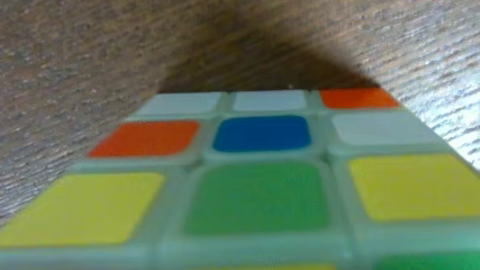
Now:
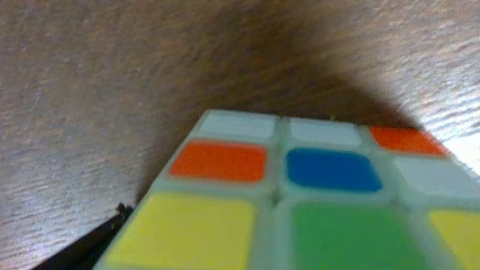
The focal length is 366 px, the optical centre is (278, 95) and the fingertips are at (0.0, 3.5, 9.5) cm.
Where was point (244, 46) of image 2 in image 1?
[191, 20]
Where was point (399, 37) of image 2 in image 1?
out of view
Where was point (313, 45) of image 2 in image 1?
[261, 12]
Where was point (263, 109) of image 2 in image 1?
[217, 85]
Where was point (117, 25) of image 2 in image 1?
[59, 12]
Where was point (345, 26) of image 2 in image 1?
out of view
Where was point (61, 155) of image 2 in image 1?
[22, 152]
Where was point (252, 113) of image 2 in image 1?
[200, 92]
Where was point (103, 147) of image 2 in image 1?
[64, 140]
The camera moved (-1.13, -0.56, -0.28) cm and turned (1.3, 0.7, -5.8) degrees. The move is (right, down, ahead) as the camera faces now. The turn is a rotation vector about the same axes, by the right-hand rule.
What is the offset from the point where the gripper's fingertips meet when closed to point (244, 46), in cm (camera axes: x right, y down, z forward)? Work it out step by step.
Same point in image 1: (191, 20)
Lens distortion: small
Without the rotation = (191, 20) rotated by (-1.3, -0.7, 5.8) degrees = (194, 20)
Shift in x = 194 − 244 = -50 px
Pixels from centre = 194 − 278 = -84 px
Depth = (focal length × move right − pixels from centre × move ahead) ÷ shift = (366 × (-1.13) − (-84) × (-0.28)) ÷ (-50) = (-413.58 − 23.52) ÷ (-50) = -437.1 ÷ (-50) = 8.7 cm
Right of the camera = (x − centre x) × depth ÷ focal length = (244 − 278) × 8.7 ÷ 366 = -0.8 cm
Down from the camera = (y − centre y) × depth ÷ focal length = (46 − 95) × 8.7 ÷ 366 = -1.2 cm
Offset = (right, down, depth) − fingertips = (-0.8, -1.2, 8.7) − (0.0, 3.5, 9.5) = (-0.8, -4.7, -0.8) cm
Between the fingers? no
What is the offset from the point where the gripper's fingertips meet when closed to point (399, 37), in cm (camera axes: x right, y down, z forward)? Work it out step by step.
Same point in image 1: out of view, so can't triangulate
Estimated depth ≈ 8.6 cm
Right of the camera = (x − centre x) × depth ÷ focal length = (399 − 278) × 8.6 ÷ 366 = 2.8 cm
Down from the camera = (y − centre y) × depth ÷ focal length = (37 − 95) × 8.6 ÷ 366 = -1.4 cm
Offset = (right, down, depth) − fingertips = (2.8, -1.4, 8.6) − (0.0, 3.5, 9.5) = (2.8, -4.9, -0.9) cm
Between the fingers? no
